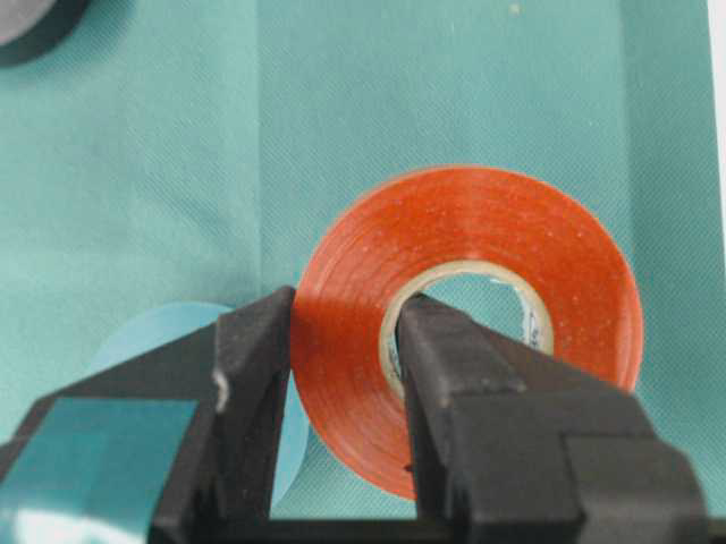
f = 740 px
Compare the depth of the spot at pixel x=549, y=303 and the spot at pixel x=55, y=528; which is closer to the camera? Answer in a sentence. It's the spot at pixel x=55, y=528.
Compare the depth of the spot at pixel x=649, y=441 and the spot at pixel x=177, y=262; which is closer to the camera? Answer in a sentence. It's the spot at pixel x=649, y=441.
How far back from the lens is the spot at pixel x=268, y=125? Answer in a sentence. I'd estimate 245mm.
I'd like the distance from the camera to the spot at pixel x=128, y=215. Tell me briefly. Roughly 246mm from the viewpoint.
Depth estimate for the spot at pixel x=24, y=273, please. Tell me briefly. Close to 247mm.
